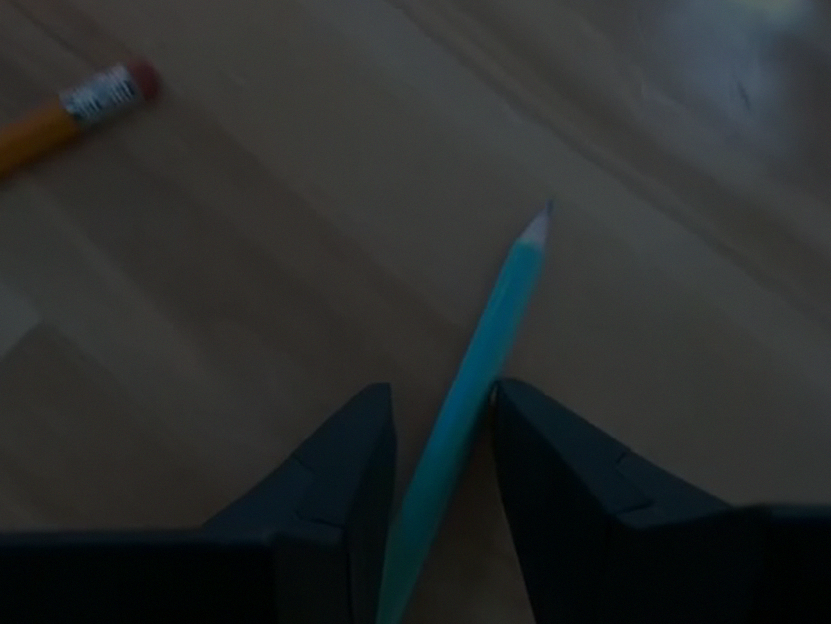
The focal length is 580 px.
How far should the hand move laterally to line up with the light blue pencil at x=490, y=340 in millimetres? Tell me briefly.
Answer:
7 millimeters to the right, roughly.
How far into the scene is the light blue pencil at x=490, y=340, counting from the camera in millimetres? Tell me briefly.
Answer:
97 millimeters, roughly.
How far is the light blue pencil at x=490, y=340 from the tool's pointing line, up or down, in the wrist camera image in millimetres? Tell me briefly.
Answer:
It's 16 millimeters up.
